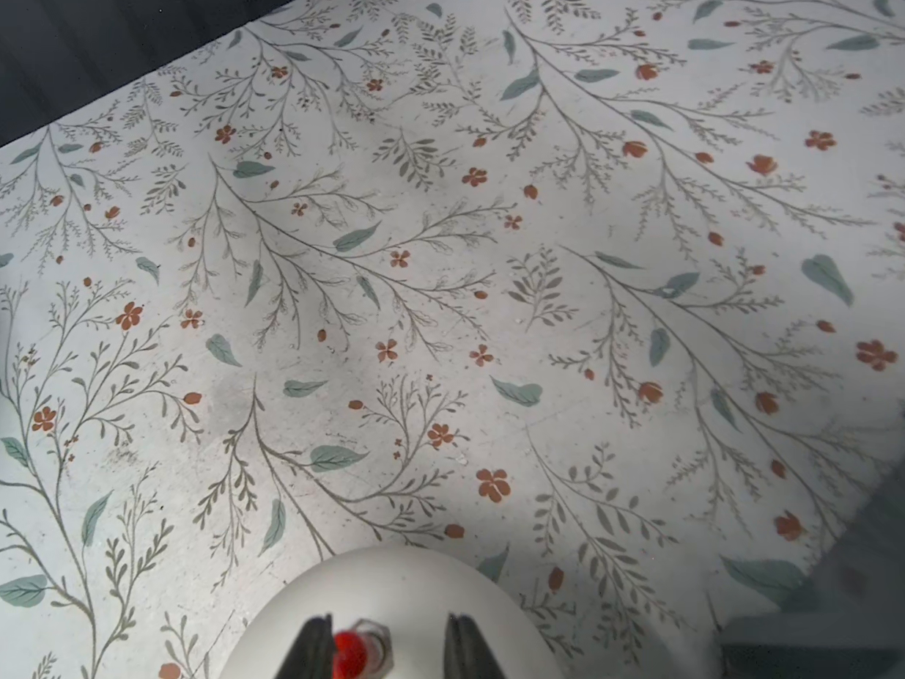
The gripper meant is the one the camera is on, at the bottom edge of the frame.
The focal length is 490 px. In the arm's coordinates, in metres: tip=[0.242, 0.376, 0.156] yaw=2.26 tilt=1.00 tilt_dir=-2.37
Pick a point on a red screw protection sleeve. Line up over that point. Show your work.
Red screw protection sleeve: at (351, 655)
Where the gripper would land: (412, 652)
Error right in the picture ≈ -0.013 m
Error up in the picture ≈ -0.001 m
Picture right, in the arm's axes = (cos(yaw), sin(yaw)) = (cos(2.26), sin(2.26)) = (-0.636, 0.772)
Picture up, in the arm's axes = (-sin(yaw), cos(yaw)) = (-0.772, -0.636)
Move = error right × picture right + error up × picture up = -0.013 × (-0.636, 0.772) + (-0.001) × (-0.772, -0.636) = (0.009, -0.009) m
New position = tip + move = (0.242, 0.376) + (0.009, -0.009) = (0.251, 0.367) m
Distance to move = √(0.009² + (-0.009)²) = 0.013 m
Lined up before the move (within 0.02 m)? 0.013 < 0.02, so yes
